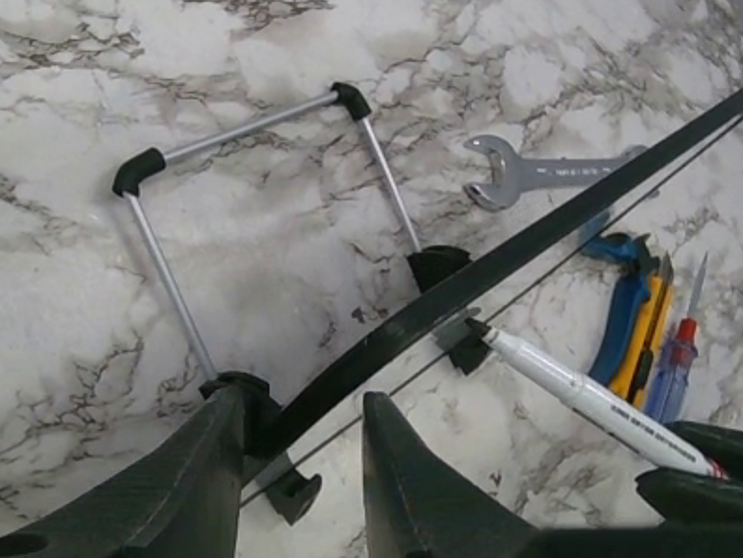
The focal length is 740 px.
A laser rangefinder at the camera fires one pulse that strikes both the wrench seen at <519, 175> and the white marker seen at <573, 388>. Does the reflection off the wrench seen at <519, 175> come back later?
Yes.
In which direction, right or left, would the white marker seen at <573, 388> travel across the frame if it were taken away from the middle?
Right.
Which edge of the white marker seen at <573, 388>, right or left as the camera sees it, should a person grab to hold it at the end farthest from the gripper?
Right.
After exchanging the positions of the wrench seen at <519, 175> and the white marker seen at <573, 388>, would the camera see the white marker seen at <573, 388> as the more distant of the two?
Yes.
